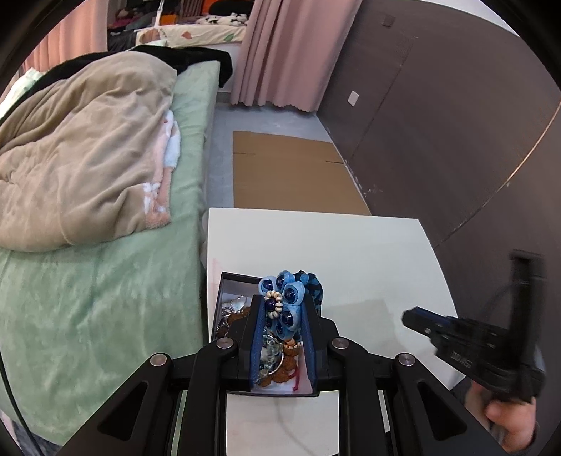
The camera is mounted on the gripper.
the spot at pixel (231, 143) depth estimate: 117 centimetres
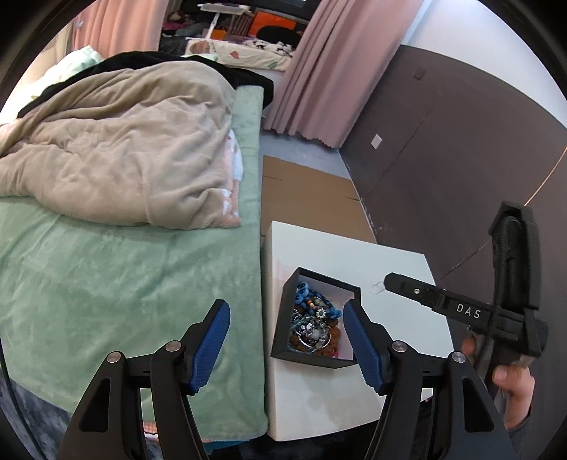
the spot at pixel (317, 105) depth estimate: 138 centimetres
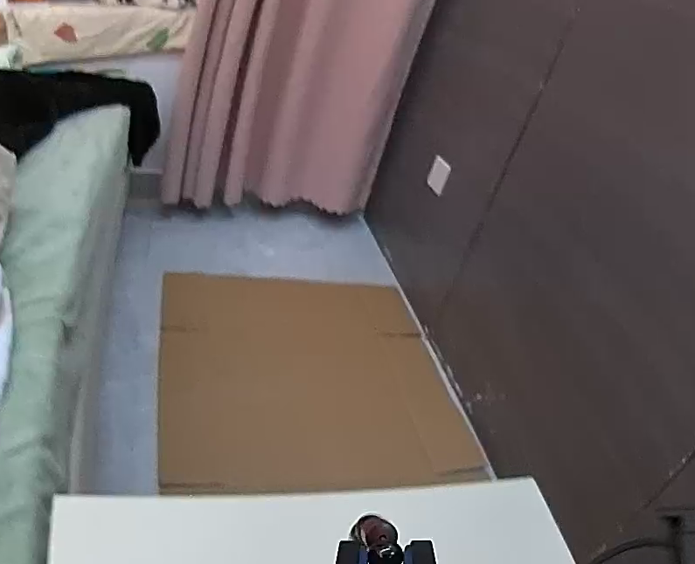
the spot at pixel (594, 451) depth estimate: 82 centimetres
